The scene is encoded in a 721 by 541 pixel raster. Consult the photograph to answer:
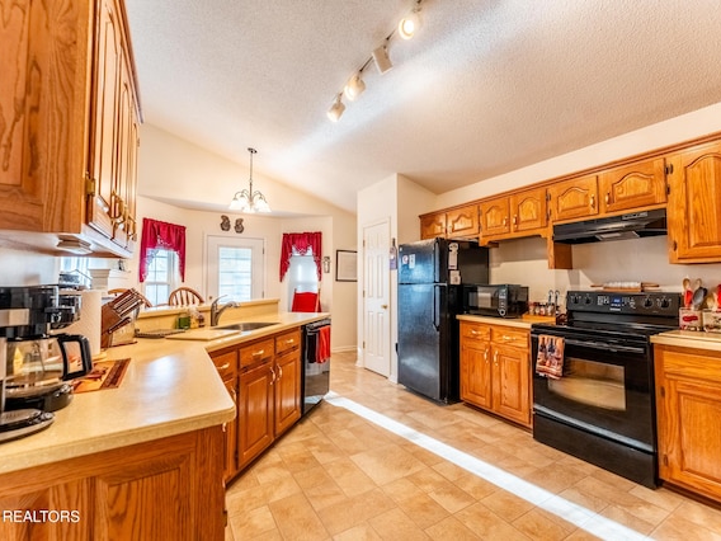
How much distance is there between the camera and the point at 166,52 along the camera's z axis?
288 cm

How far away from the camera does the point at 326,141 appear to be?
3796 millimetres

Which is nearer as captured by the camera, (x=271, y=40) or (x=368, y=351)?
(x=271, y=40)

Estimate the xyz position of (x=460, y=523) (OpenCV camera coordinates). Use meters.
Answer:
(0.51, 1.28, 1.70)

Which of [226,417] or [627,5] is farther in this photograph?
[627,5]

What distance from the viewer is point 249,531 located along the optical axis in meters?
1.70

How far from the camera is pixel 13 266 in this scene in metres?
1.42

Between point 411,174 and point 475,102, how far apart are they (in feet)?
4.84

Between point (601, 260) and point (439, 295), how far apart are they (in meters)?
1.39

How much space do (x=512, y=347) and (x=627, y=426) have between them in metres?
0.92

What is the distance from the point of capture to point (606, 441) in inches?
83.9

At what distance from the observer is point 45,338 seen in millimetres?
920

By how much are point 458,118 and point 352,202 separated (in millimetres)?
2786

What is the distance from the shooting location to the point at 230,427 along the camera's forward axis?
197 cm

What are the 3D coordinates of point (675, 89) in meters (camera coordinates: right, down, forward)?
(2.00, -1.15, 2.08)

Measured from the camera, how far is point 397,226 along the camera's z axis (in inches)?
162

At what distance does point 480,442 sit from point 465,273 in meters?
1.60

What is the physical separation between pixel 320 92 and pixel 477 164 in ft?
5.58

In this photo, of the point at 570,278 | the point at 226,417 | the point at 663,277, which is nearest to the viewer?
the point at 226,417

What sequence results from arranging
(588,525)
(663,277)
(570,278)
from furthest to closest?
(570,278), (663,277), (588,525)

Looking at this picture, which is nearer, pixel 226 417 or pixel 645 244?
pixel 226 417

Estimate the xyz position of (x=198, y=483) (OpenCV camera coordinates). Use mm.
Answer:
(-439, 580, 945)

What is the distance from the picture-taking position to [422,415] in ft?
10.1
